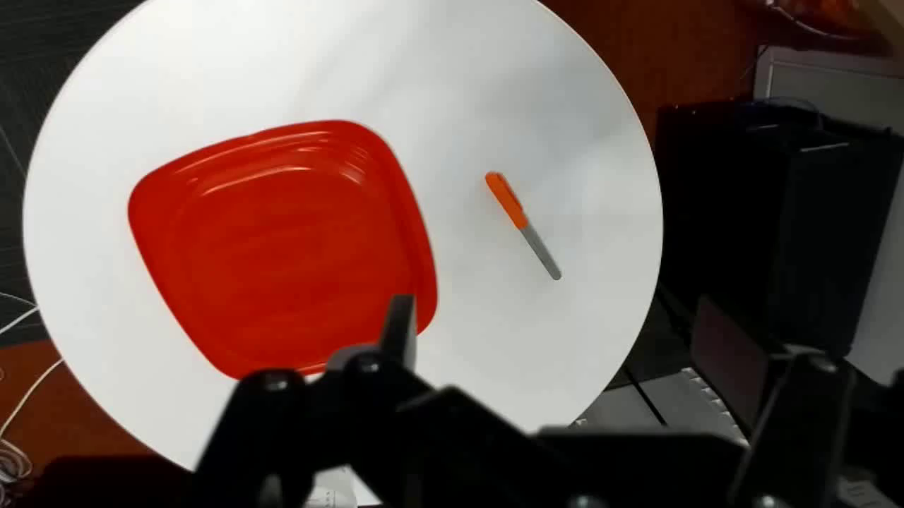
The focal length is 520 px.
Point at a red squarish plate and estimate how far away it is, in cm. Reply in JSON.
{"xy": [282, 246], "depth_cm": 47.9}
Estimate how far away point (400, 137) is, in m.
0.460
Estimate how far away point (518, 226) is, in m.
0.510
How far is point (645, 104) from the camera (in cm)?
123.4
